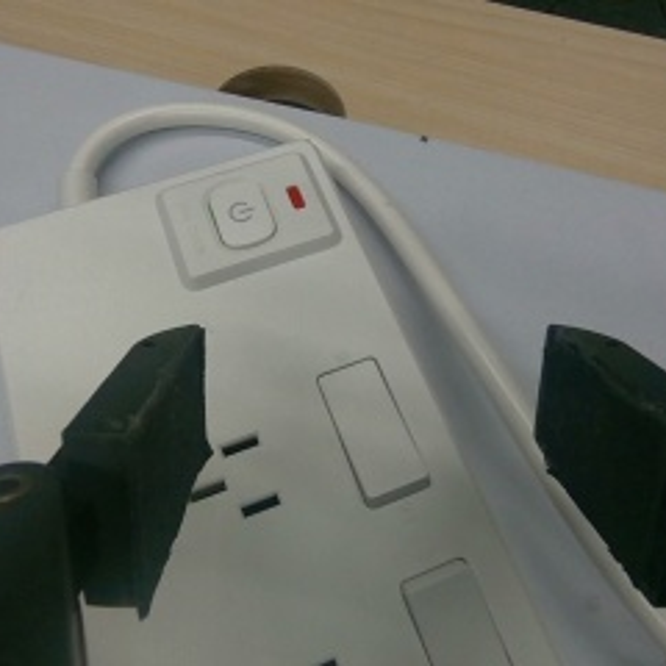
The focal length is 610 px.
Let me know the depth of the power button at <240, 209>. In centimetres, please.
about 14 centimeters
